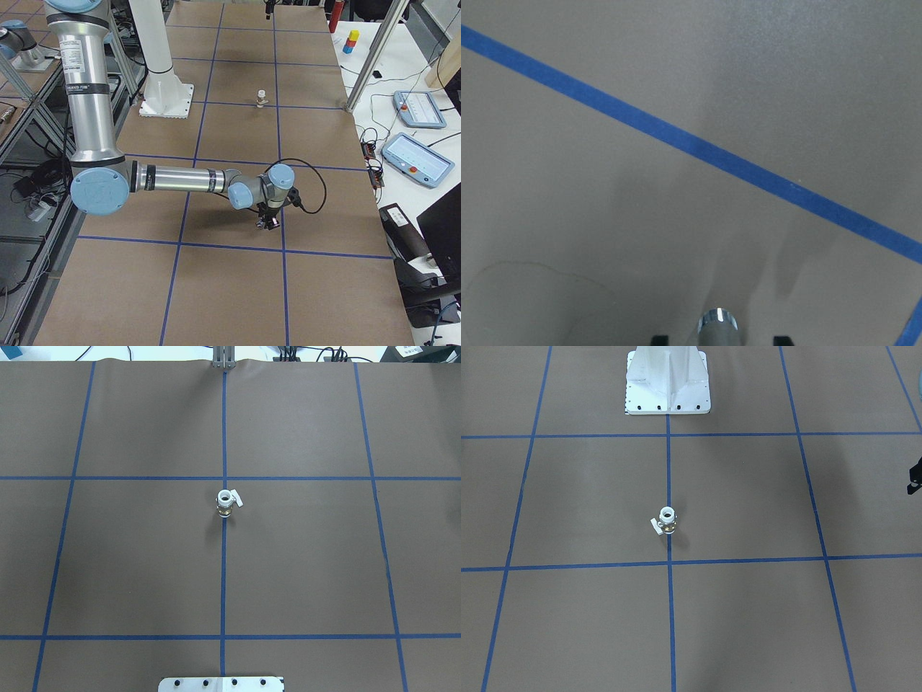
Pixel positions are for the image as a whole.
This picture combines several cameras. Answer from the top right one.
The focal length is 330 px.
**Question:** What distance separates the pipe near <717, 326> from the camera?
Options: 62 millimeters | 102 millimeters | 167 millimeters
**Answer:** 167 millimeters

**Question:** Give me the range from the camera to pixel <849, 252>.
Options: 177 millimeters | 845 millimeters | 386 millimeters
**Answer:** 177 millimeters

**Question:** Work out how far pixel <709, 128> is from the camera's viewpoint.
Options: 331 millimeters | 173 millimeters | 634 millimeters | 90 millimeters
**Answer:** 173 millimeters

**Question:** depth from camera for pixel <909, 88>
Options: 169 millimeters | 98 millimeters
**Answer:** 169 millimeters

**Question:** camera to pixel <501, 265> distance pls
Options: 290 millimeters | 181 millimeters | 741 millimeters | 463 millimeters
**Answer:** 181 millimeters

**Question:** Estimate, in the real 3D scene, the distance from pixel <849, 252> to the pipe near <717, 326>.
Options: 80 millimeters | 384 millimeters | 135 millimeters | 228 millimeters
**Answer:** 80 millimeters

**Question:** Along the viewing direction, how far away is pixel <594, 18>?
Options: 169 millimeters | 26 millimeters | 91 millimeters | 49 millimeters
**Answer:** 169 millimeters

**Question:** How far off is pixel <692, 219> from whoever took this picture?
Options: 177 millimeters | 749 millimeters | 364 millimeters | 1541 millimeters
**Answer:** 177 millimeters

